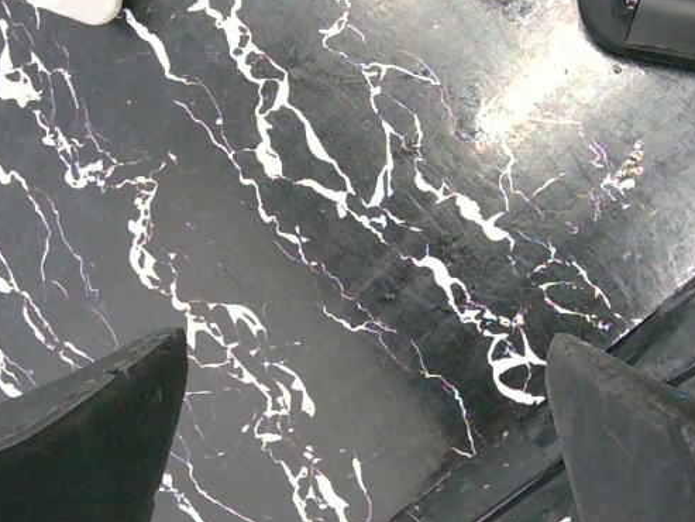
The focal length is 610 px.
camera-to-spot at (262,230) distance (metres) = 0.34
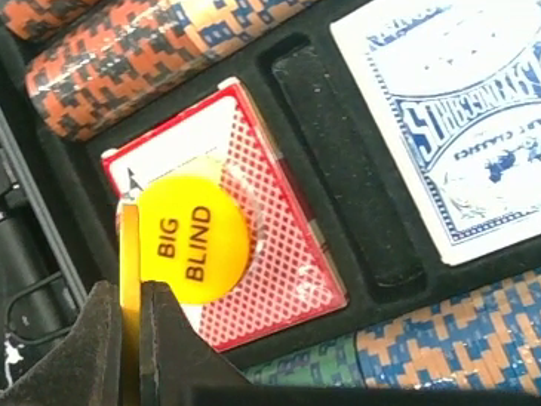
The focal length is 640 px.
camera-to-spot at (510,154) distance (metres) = 0.22
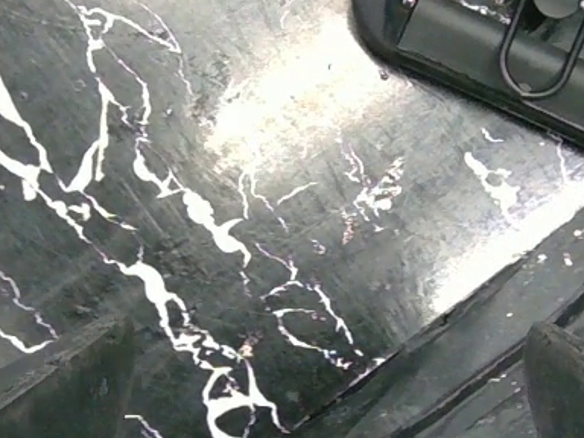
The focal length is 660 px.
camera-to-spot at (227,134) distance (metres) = 0.26
